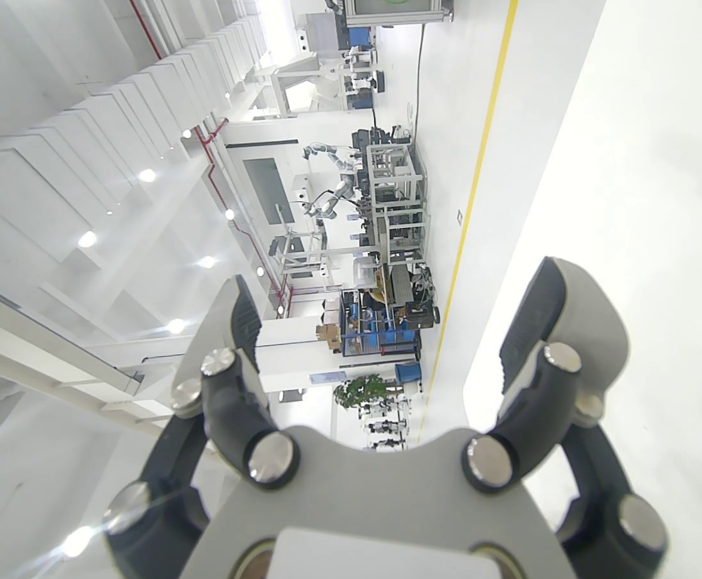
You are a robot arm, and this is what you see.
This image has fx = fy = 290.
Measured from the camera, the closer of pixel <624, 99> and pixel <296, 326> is pixel <624, 99>.
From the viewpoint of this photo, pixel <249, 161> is 6.71 m away.
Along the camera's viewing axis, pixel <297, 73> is 5.71 m out.
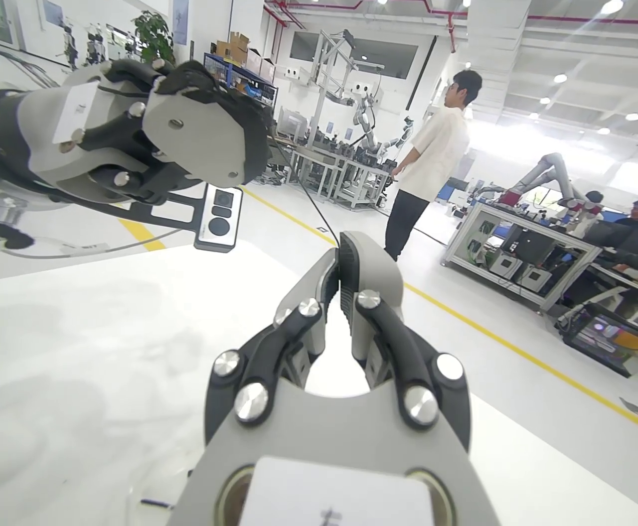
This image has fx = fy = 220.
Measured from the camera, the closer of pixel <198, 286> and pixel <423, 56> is pixel <198, 286>.
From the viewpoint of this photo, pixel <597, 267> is 2.27 m away.
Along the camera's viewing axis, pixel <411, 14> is 5.01 m out.
